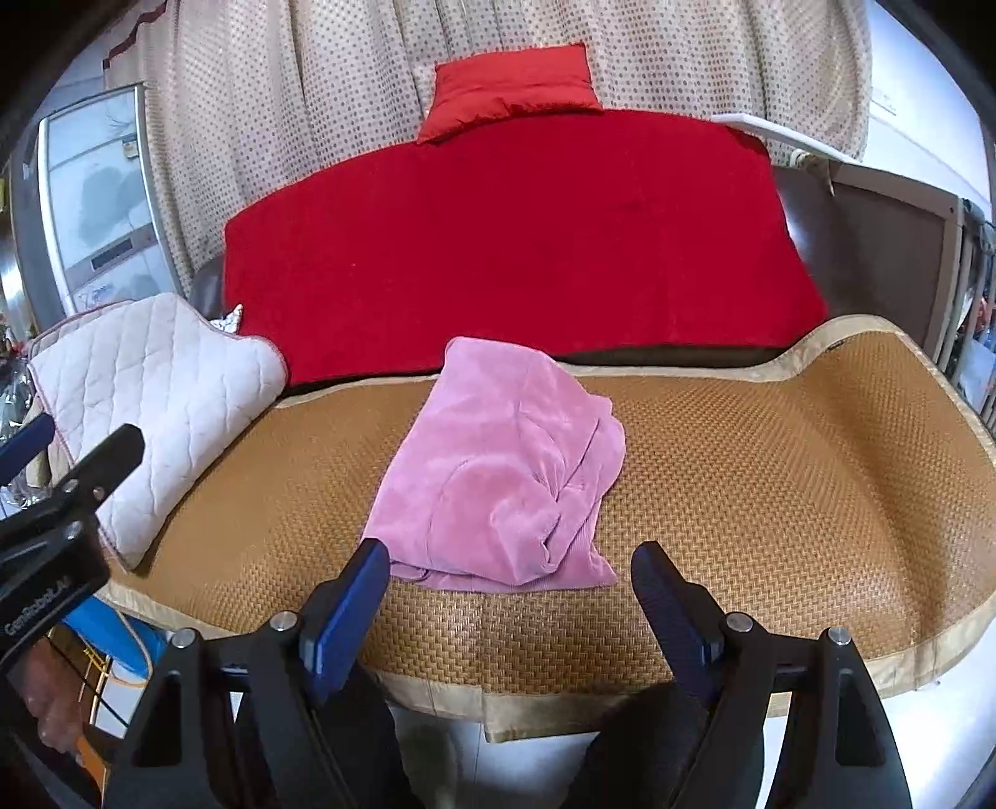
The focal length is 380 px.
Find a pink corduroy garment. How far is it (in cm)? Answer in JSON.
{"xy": [489, 498], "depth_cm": 31.7}
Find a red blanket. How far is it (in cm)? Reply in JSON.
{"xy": [554, 234], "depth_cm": 73.5}
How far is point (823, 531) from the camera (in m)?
0.31
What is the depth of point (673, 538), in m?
0.36
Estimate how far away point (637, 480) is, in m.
0.44
